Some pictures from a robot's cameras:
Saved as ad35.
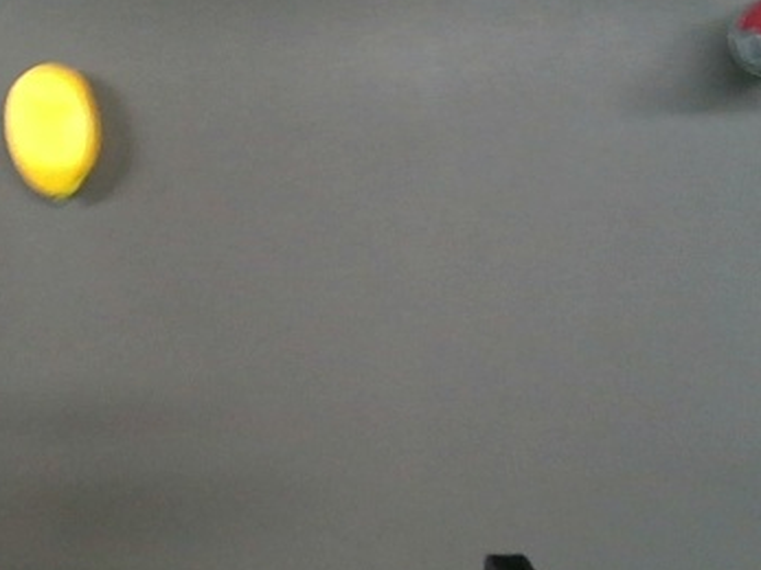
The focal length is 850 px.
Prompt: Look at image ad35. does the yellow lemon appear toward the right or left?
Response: Left.

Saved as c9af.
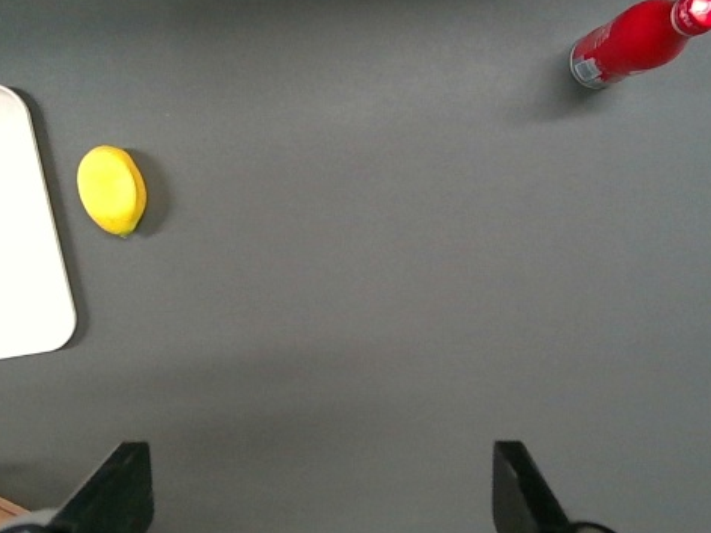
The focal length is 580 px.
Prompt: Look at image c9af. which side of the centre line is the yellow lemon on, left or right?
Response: Left.

